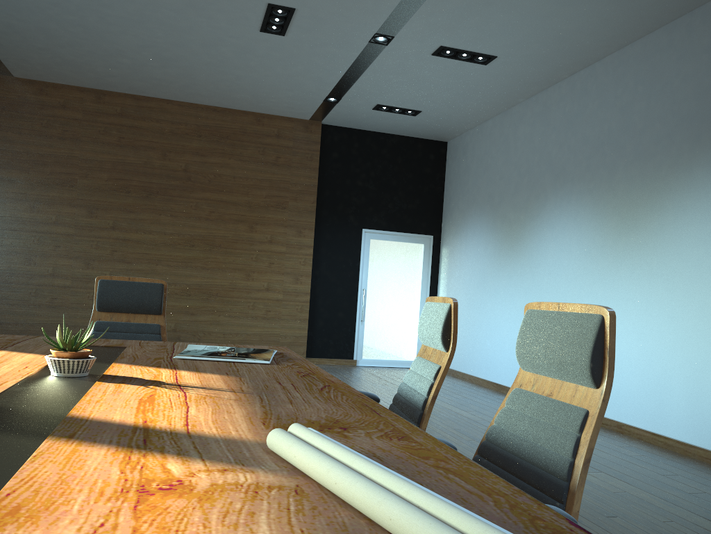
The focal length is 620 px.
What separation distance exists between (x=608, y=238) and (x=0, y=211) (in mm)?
7576

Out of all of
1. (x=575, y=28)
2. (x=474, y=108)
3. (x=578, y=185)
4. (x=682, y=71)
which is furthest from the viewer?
(x=474, y=108)

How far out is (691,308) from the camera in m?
5.03

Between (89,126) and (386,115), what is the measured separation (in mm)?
4136

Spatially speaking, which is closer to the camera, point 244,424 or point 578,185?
point 244,424

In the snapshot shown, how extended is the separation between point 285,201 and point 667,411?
5.99 m

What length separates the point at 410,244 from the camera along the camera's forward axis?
9.94m

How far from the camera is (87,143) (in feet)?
27.9

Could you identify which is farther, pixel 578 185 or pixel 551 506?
pixel 578 185

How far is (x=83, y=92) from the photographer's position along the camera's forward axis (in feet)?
27.8

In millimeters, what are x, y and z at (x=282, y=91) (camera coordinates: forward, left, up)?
(8077, 953, 2676)

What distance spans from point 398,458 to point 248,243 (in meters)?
8.18

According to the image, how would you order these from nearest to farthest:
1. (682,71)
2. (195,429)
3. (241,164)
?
1. (195,429)
2. (682,71)
3. (241,164)

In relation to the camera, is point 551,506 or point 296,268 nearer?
point 551,506

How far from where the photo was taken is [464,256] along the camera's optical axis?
9.16 metres

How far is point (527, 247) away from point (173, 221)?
491 centimetres

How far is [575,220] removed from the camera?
260 inches

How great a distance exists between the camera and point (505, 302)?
7915 millimetres

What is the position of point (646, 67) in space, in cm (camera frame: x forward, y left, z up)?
(573, -271, 212)

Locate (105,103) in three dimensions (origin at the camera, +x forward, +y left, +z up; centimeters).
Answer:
(855, 347, 267)

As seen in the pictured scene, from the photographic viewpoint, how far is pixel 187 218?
8876 mm

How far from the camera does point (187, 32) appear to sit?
6396mm

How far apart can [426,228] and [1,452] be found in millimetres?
9201
